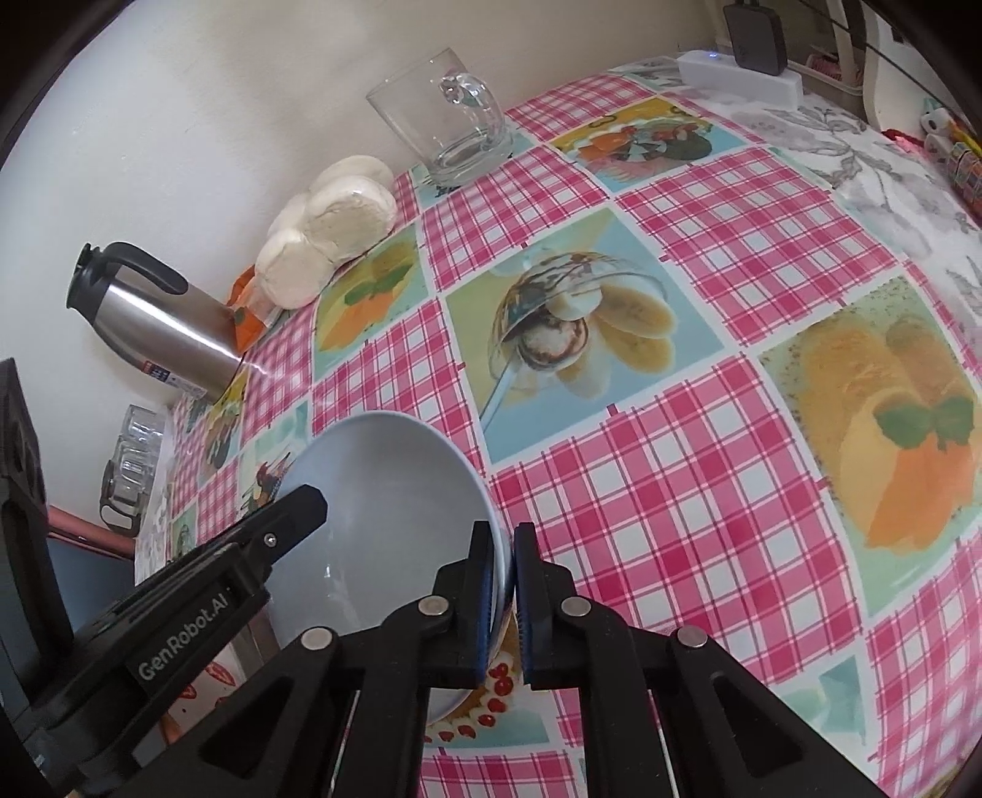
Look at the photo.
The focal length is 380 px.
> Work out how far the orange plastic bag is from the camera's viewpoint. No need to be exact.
326 millimetres from the camera.
